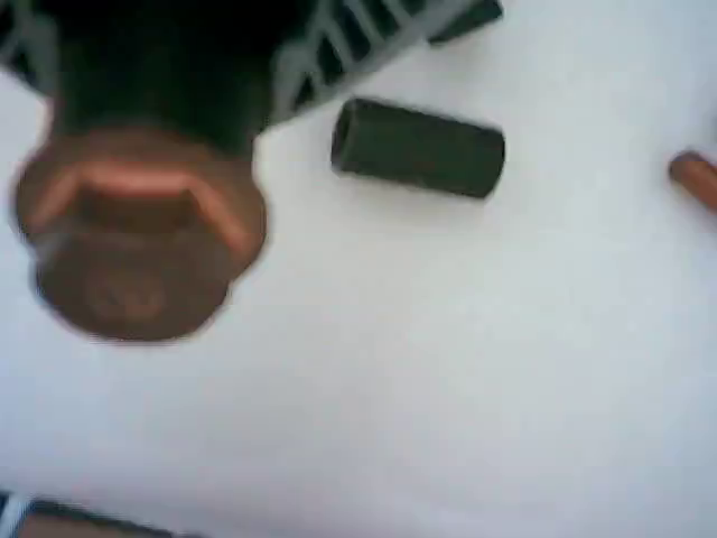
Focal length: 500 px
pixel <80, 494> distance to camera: 26.2 centimetres
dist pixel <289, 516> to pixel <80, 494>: 11.2 centimetres
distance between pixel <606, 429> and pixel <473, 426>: 6.0 centimetres
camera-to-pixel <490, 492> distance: 23.6 centimetres
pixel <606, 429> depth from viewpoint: 23.4 centimetres
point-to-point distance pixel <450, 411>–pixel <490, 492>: 4.0 centimetres
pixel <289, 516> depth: 24.6 centimetres
